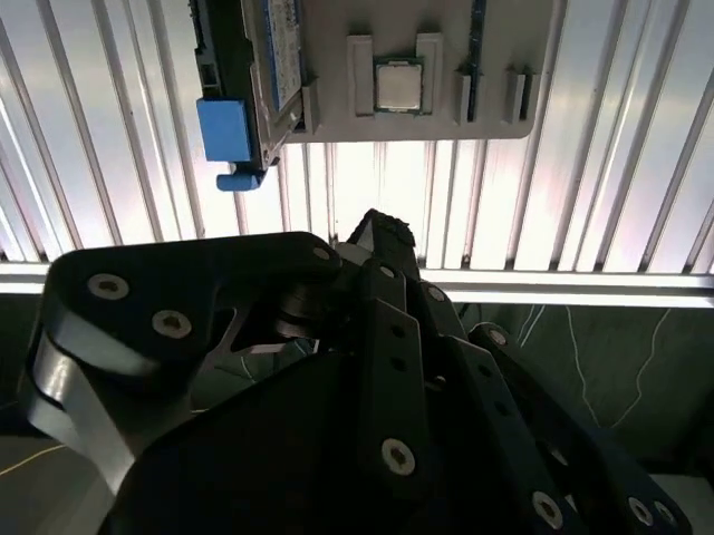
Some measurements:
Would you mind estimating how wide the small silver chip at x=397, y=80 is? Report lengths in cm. 3.1 centimetres
